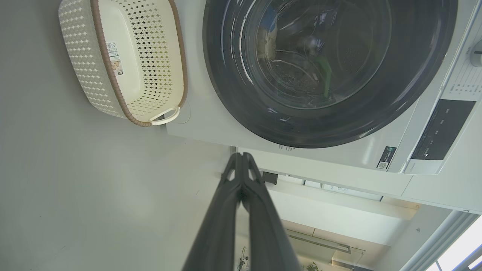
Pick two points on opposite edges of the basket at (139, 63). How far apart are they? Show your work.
True span ≈ 24.9 cm
Opposite edges: (72, 63), (184, 63)
Apparent span = 184 - 72 = 112 px
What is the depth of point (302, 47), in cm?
46.9
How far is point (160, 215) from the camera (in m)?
0.714
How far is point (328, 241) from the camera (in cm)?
425.9
